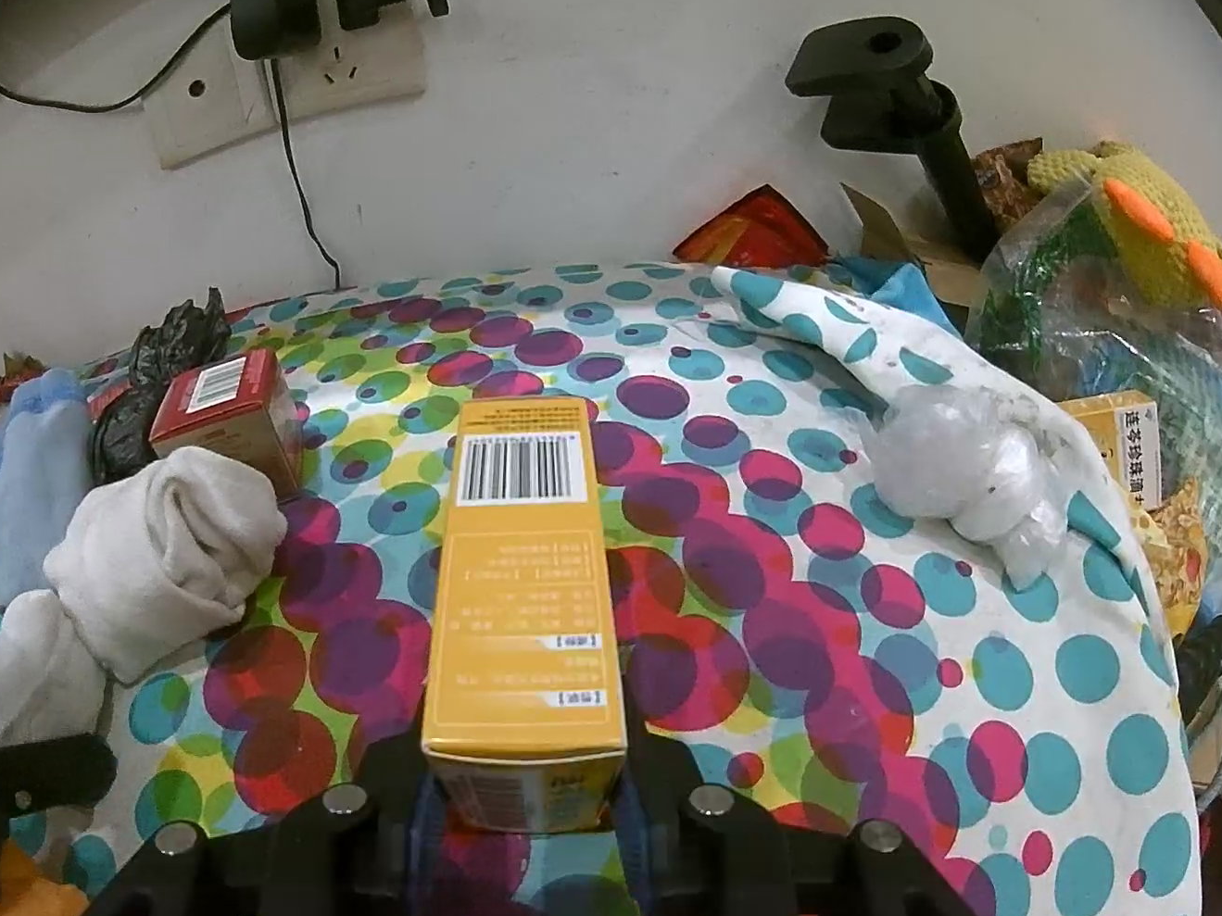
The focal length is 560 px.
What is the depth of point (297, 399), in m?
0.240
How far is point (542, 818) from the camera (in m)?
0.099
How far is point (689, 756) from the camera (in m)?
0.084
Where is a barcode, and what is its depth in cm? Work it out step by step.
Pixel: (522, 469)
Endpoints: (462, 471), (584, 466)
Span in the image = √((584 − 462)² + (471 − 466)²) = 122 px
Actual span ≈ 2.5 cm
Distance from the camera = focal length × actual span / span in the image = 560 × 2.5 / 122 = 11.5 cm
